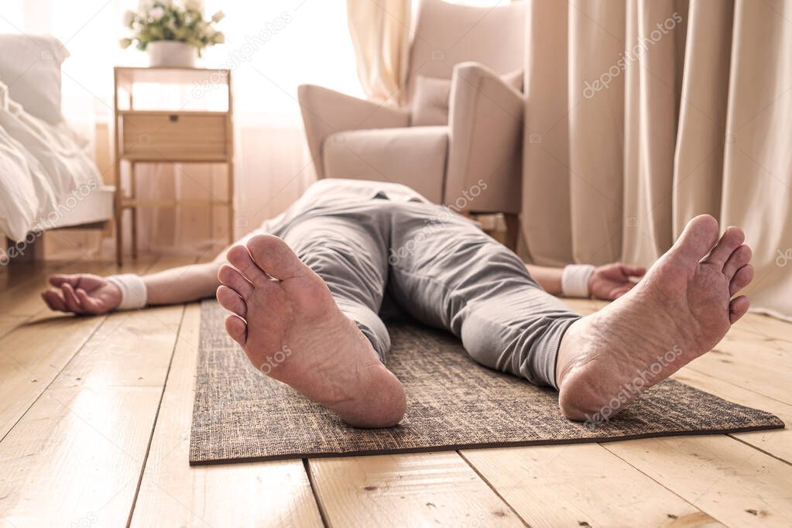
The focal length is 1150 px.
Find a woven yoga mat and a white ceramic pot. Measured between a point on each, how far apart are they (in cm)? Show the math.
Woven yoga mat: pixel (433, 406), depth ≈ 132.7 cm
White ceramic pot: pixel (171, 55), depth ≈ 327.0 cm
Offset in the image plane ≈ 102.0 cm
Depth offset = 327.0 − 132.7 = 194.3 cm
Distance = √(offset in the image plane² + depth offset²) = √(102.0² + 194.3²) = 219.4 cm
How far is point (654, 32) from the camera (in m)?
2.428
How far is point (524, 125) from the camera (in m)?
2.962
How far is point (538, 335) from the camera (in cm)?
134.7
